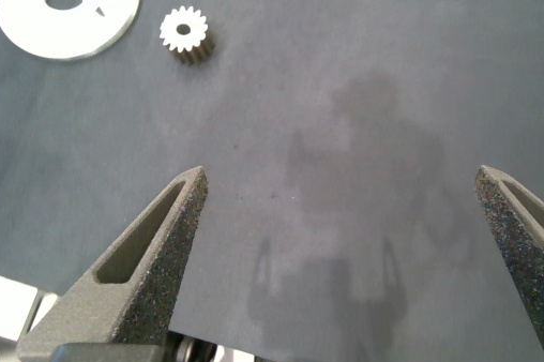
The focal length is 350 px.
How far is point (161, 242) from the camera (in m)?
0.089
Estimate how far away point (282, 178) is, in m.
0.311
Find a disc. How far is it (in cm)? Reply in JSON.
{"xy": [69, 39], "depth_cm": 32.7}
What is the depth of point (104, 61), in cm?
33.2
